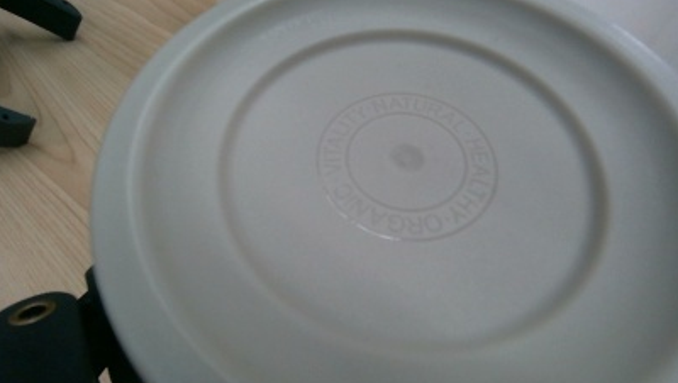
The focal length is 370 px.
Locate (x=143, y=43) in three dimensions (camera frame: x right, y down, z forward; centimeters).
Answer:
(-13.3, -10.1, 24.8)

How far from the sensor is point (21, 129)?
7.26 inches

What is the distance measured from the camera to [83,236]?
169 mm

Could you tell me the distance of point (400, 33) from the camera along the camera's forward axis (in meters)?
0.128

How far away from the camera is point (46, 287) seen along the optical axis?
156mm

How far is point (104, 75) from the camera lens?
9.09 inches

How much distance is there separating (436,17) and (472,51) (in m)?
0.019

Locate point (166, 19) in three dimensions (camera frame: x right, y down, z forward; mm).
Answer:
(-124, -124, 264)

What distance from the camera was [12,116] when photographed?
0.181 meters

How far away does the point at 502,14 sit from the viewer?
126mm

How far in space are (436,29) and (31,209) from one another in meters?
0.200

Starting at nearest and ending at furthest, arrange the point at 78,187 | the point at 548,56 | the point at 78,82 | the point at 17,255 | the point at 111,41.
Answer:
the point at 548,56 < the point at 17,255 < the point at 78,187 < the point at 78,82 < the point at 111,41

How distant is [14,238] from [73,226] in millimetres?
25

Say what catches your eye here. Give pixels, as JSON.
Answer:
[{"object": "lid", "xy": [399, 180]}]

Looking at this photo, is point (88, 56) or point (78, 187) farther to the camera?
point (88, 56)

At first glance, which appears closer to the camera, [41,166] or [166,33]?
[41,166]

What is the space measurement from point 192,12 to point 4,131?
14.5cm

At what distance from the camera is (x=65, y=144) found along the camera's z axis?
0.655ft
